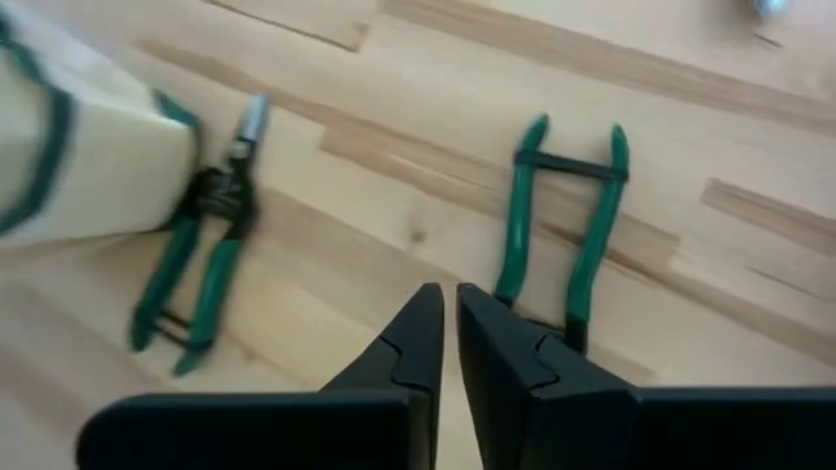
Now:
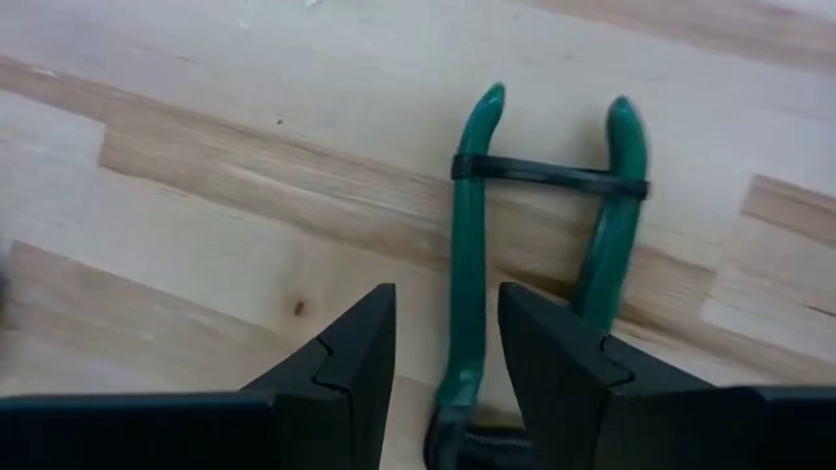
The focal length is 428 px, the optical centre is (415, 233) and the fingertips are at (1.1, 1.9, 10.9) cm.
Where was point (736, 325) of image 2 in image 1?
[694, 275]
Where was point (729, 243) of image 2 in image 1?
[690, 220]
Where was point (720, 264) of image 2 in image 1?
[683, 233]
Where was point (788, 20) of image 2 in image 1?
[735, 85]
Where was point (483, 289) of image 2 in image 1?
[527, 236]
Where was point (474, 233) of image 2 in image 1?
[523, 199]
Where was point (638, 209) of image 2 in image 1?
[623, 189]
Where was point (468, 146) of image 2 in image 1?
[521, 148]
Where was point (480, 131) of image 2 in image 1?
[530, 139]
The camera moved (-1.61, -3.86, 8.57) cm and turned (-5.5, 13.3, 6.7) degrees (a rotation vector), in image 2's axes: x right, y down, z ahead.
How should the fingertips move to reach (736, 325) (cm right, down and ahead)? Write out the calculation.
In image 1: (694, 275)
Lens distortion: small
Corrected for the turn = (694, 275) rotated by (5.5, -13.3, -6.7) degrees = (569, 208)
Shift in x = 569 - 736 = -167 px
Pixels from centre = 569 - 415 = 154 px
Depth = (focal length * move right - pixels from centre * move ahead) / shift = (428 * (-1.61) - 154 * 8.57) / (-167) = (-689.08 - 1319.78) / (-167) = -2008.86 / (-167) = 12.0 cm
Right of the camera = (x - centre x) * depth / focal length = (736 - 415) * 12.0 / 428 = 9.0 cm
Down from the camera = (y - centre y) * depth / focal length = (325 - 233) * 12.0 / 428 = 2.6 cm
Offset = (right, down, depth) - fingertips = (9.0, 2.6, 12.0) - (1.1, 1.9, 10.9) = (7.9, 0.7, 1.1) cm
Between the fingers? no
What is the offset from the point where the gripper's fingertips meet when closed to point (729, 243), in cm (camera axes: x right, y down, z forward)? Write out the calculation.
In image 1: (690, 220)
Lens distortion: small
Corrected for the turn = (690, 220) rotated by (5.5, -13.3, -6.7) degrees = (563, 159)
Shift in x = 563 - 729 = -166 px
Pixels from centre = 563 - 415 = 148 px
Depth = (focal length * move right - pixels from centre * move ahead) / shift = (428 * (-1.61) - 148 * 8.57) / (-166) = (-689.08 - 1268.36) / (-166) = -1957.44 / (-166) = 11.8 cm
Right of the camera = (x - centre x) * depth / focal length = (729 - 415) * 11.8 / 428 = 8.7 cm
Down from the camera = (y - centre y) * depth / focal length = (243 - 233) * 11.8 / 428 = 0.3 cm
Offset = (right, down, depth) - fingertips = (8.7, 0.3, 11.8) - (1.1, 1.9, 10.9) = (7.6, -1.6, 0.9) cm
Between the fingers? no
